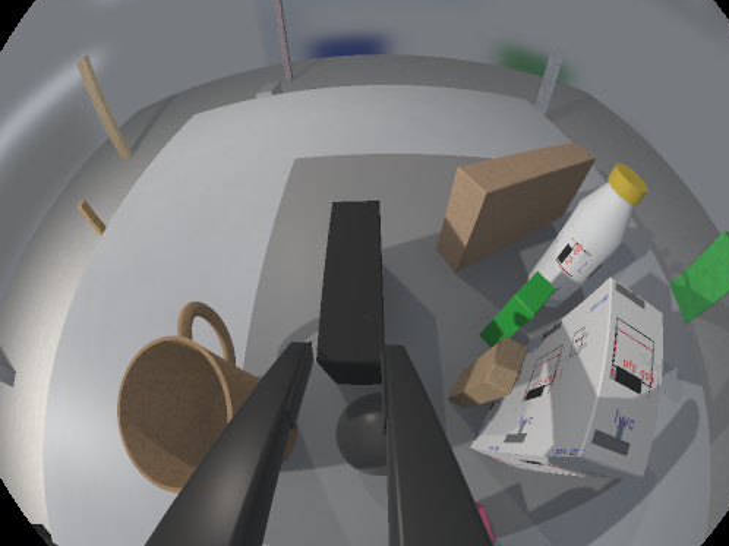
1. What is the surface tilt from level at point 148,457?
About 90°.
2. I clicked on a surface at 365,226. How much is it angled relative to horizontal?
About 0°.
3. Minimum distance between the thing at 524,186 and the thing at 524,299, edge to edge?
About 0.057 meters.
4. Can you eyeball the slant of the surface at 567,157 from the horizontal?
About 1°.
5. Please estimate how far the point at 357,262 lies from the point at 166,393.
About 0.156 meters.
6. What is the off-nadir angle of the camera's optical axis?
About 33°.
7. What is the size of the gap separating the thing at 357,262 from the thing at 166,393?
About 0.040 meters.
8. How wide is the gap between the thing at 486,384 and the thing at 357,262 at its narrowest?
About 0.051 meters.
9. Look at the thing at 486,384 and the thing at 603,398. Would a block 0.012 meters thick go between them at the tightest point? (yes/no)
Yes.
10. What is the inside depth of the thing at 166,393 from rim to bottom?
About 0.098 meters.
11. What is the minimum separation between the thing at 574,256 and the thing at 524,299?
About 0.042 meters.
